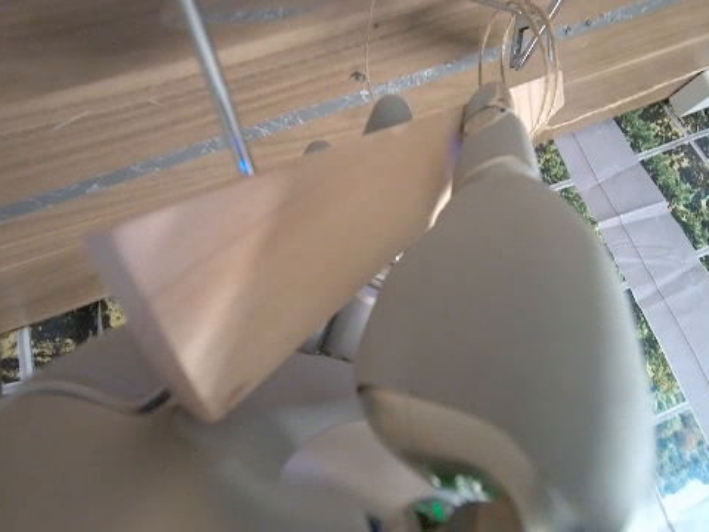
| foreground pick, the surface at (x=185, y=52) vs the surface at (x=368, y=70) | The surface at (x=185, y=52) |
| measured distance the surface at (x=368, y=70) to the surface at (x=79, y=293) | 492 mm |
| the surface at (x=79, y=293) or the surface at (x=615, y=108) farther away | The surface at (x=615, y=108) |
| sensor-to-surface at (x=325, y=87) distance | 301 mm |
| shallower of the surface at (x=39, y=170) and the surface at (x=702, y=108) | The surface at (x=39, y=170) |
